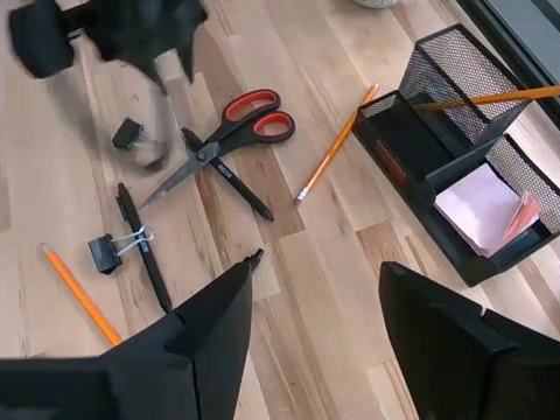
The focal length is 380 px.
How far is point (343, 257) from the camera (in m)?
0.359
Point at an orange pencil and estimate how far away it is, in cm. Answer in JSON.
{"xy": [51, 256], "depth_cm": 34.6}
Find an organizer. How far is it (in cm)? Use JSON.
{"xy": [427, 145], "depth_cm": 38.5}
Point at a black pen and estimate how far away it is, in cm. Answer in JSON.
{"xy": [194, 144], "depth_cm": 39.8}
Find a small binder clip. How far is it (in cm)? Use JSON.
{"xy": [106, 254], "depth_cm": 34.0}
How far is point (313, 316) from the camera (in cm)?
33.6
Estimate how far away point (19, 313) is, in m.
0.328
